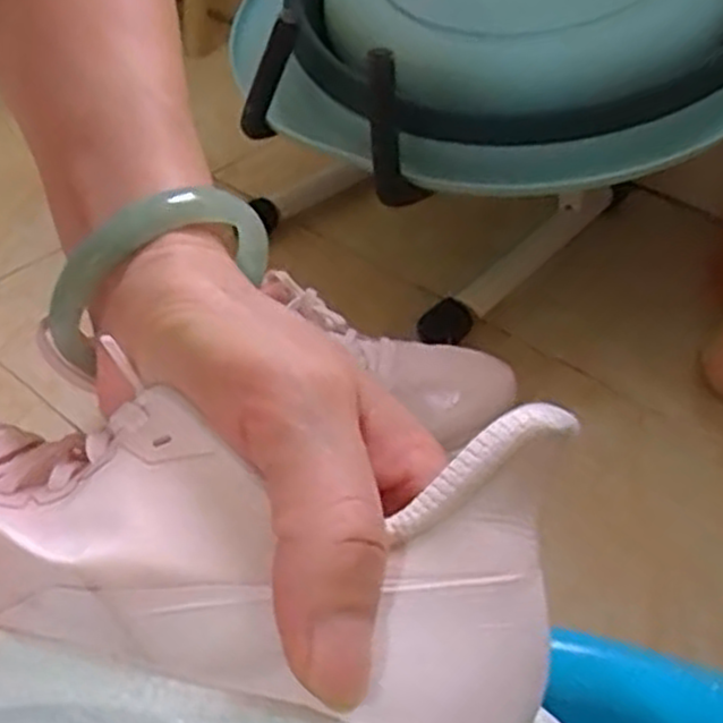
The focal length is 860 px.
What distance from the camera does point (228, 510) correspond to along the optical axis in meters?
0.180

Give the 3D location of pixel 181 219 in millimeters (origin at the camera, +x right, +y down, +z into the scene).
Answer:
(-48, -37, 222)

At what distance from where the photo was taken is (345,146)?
0.591m

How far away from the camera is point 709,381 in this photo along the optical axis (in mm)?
669

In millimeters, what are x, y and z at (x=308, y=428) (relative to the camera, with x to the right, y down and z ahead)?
(-12, 14, 174)

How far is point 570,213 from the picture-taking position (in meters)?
0.784

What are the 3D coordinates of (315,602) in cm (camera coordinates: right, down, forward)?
(-1.0, 4.6, 16.4)

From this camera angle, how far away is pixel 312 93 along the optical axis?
61.1 cm

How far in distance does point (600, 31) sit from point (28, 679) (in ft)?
1.792

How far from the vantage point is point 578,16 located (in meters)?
0.610

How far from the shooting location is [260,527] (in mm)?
180

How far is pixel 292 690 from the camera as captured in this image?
17.4cm

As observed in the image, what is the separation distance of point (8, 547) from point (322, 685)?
3.18 inches

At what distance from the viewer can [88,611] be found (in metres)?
0.184
